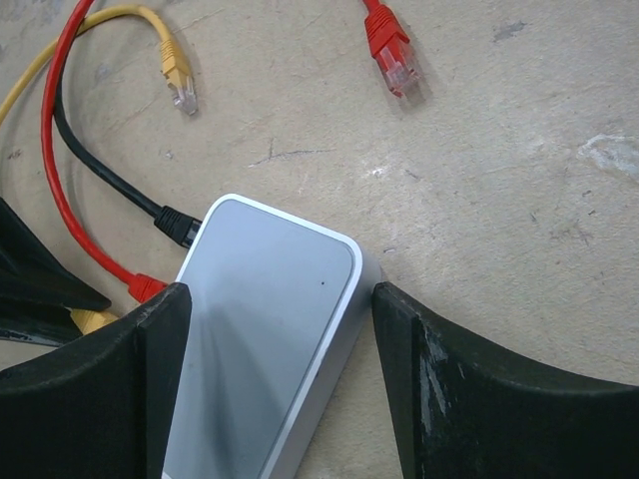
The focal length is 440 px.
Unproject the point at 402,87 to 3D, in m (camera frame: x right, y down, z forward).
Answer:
(0.032, -0.059, 0.173)

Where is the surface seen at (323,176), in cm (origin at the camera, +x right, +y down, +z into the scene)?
(0.1, -2.6, 17.8)

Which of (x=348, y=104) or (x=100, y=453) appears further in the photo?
(x=348, y=104)

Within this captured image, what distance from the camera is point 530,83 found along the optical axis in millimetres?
155

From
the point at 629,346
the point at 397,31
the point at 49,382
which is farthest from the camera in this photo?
the point at 397,31

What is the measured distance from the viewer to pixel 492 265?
0.144m

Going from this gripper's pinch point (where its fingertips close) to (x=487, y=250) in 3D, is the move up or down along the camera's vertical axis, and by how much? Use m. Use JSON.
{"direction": "up", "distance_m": 0.024}

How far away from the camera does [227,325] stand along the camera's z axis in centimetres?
15.2

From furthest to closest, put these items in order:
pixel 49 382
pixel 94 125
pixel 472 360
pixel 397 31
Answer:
1. pixel 94 125
2. pixel 397 31
3. pixel 472 360
4. pixel 49 382

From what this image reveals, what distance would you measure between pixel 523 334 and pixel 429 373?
0.183ft

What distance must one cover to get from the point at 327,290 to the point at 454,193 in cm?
5.7

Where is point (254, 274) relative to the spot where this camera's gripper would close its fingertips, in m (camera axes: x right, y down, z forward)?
(-0.010, -0.016, 0.005)

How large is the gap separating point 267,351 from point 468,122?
4.24 inches

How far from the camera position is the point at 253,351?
0.145 meters

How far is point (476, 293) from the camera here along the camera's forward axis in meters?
0.143

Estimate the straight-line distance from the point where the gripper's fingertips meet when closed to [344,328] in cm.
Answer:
2.2

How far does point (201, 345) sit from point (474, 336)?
95 mm

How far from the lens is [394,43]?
168mm

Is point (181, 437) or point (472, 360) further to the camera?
point (181, 437)

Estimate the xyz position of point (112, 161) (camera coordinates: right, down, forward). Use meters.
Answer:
(-0.118, -0.044, 0.238)

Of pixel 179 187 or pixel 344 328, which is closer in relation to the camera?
pixel 344 328

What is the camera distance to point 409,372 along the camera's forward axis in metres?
0.107

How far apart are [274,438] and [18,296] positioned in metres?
0.114

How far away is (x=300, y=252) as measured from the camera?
14.7 cm

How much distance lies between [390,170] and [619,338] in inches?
3.48

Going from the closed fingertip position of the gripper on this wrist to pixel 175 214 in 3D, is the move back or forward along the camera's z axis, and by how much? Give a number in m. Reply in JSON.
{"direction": "forward", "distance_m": 0.049}

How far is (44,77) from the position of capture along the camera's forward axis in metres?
0.296
